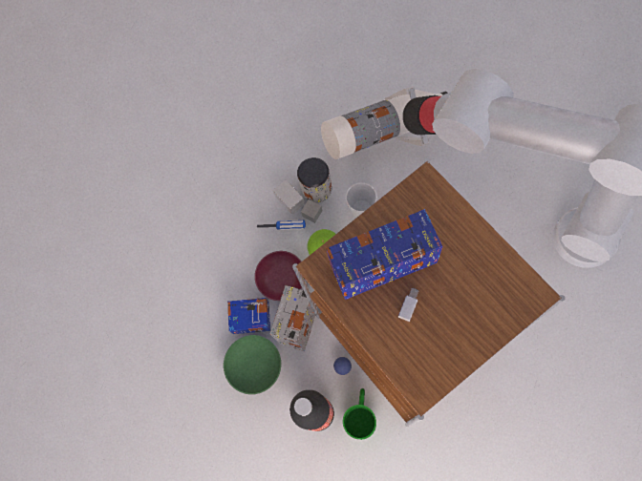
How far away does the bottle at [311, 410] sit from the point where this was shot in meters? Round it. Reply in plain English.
Relative to the camera, the bottle at [311, 410] sits at a depth of 1.2 meters.
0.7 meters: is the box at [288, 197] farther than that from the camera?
yes
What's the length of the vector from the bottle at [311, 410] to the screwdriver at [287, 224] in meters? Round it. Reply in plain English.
A straight line from the bottle at [311, 410] to the screwdriver at [287, 224] would be 0.5 meters long.
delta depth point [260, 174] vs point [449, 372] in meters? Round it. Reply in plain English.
The additional distance from the camera to point [260, 174], beyond point [449, 372], is 0.6 meters.
